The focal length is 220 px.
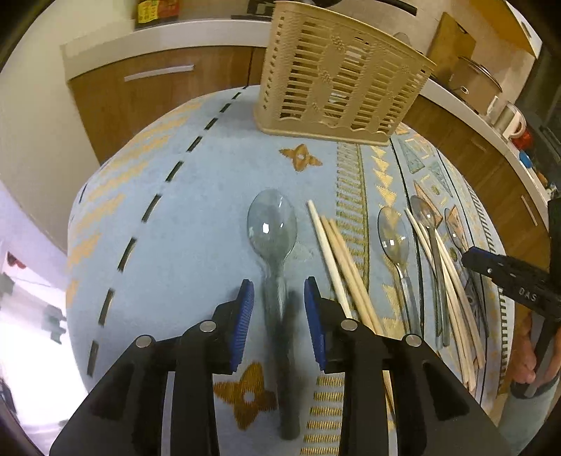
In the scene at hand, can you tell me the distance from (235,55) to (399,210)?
36.6cm

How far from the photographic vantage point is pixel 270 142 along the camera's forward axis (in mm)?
211

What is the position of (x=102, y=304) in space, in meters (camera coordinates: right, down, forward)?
(-0.122, 0.049, 0.103)

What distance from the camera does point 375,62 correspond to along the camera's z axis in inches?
5.81

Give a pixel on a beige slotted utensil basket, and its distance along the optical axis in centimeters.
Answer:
(337, 77), 16.5 centimeters

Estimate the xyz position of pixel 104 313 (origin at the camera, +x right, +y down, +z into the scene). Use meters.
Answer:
(-0.119, 0.054, 0.101)

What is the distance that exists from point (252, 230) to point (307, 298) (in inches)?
2.48

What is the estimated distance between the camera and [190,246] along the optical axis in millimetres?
140

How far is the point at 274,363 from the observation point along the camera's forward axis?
11.3 centimetres

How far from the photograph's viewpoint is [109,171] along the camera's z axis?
15.6 centimetres

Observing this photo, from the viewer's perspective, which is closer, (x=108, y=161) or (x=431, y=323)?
(x=431, y=323)

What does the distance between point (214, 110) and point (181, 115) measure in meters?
0.04

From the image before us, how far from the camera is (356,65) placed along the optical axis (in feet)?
0.50

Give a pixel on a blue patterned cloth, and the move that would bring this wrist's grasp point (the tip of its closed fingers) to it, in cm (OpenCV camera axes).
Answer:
(196, 218), offset (-6.2, -4.6, 2.0)

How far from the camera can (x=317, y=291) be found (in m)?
0.11

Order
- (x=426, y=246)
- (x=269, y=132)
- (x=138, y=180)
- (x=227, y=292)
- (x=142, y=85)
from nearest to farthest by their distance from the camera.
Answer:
(x=227, y=292), (x=138, y=180), (x=426, y=246), (x=269, y=132), (x=142, y=85)

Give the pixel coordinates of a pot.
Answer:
(473, 84)

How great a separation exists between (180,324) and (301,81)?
22.3cm

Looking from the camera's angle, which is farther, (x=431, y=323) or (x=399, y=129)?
(x=399, y=129)

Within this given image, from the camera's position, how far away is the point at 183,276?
128 mm
